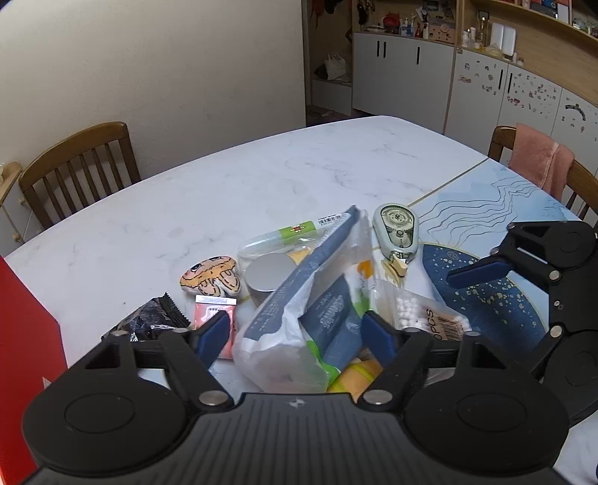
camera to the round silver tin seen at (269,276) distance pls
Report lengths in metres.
0.206 meters

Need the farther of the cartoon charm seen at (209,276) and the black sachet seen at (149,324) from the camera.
the cartoon charm

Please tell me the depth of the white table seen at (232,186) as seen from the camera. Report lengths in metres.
0.372 meters

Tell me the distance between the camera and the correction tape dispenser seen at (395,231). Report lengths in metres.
0.274 meters

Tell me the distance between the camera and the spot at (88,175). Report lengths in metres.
0.787 meters

